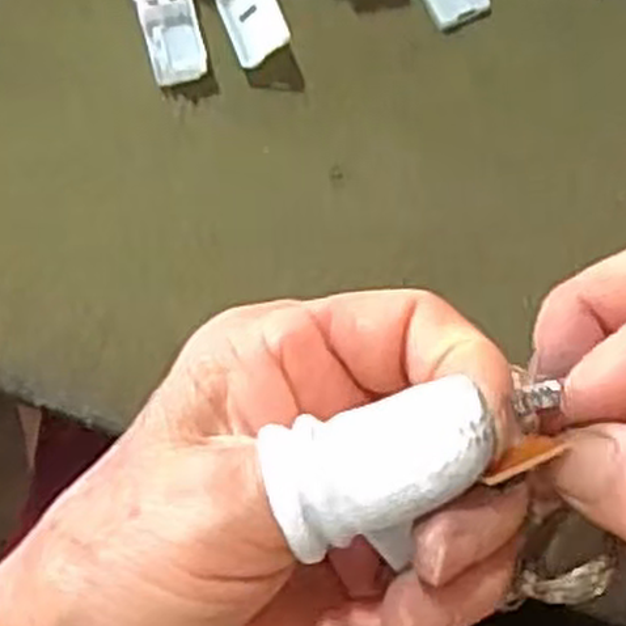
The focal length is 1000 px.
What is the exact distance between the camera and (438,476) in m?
0.187

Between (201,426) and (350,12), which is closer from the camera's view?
(201,426)

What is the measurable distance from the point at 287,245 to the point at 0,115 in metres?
0.103

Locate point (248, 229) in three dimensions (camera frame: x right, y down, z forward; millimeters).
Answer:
(-21, -26, 315)

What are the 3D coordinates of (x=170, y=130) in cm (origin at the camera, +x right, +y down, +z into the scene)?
(-4.6, -5.9, 32.1)

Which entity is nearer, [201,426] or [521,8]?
[201,426]

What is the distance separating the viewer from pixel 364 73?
1.077 feet

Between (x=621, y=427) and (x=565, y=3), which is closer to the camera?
(x=621, y=427)

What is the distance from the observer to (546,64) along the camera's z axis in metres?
0.334

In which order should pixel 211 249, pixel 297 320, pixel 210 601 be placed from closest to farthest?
pixel 210 601 → pixel 297 320 → pixel 211 249

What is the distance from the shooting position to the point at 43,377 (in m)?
0.299

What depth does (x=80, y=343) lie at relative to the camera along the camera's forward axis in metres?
0.302

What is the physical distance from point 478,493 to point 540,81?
0.183m

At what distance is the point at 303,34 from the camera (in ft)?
1.080

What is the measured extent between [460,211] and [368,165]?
0.108ft

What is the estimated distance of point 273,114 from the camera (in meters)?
0.323

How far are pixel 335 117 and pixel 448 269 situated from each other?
0.062 metres

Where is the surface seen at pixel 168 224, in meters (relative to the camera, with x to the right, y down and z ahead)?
(-0.046, -0.028, 0.314)

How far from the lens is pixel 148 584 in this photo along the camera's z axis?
0.630ft

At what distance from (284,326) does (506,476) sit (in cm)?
5.5

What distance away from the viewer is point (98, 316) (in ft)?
1.002

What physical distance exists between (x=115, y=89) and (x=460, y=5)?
0.118m

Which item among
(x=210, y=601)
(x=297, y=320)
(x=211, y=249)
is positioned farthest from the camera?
(x=211, y=249)
